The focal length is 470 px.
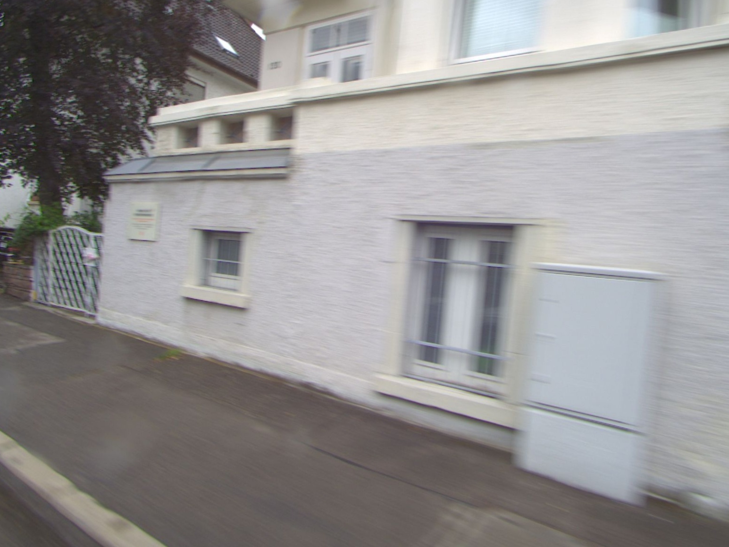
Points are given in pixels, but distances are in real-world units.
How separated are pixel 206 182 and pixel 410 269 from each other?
308 cm

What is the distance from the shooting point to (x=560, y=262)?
3428mm

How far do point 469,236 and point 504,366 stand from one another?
1.11 metres

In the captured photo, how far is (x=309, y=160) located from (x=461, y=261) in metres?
1.92

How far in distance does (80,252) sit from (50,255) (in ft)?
2.83

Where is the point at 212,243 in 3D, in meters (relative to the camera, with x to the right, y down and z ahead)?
(-1.91, -0.37, 6.05)

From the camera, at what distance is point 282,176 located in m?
5.06

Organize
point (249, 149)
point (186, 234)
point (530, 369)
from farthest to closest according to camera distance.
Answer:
point (186, 234), point (249, 149), point (530, 369)

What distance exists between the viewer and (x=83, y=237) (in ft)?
28.5

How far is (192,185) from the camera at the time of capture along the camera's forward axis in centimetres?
603

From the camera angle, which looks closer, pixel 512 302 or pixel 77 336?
pixel 512 302

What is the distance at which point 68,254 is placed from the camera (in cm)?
877

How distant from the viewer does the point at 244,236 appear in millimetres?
5535

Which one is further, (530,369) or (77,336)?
(77,336)

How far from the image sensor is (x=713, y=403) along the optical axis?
9.29 feet

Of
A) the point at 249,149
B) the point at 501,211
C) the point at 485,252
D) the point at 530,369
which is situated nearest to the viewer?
the point at 530,369

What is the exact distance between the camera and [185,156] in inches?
247

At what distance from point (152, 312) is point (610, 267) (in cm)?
563

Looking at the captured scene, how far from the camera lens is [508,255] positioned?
3.78m

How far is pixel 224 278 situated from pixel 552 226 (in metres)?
3.99

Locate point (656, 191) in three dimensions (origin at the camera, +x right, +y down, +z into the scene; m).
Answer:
(2.01, -0.54, 3.09)

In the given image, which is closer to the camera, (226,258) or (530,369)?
(530,369)

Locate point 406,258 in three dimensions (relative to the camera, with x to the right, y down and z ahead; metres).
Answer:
(0.39, -0.13, 4.23)
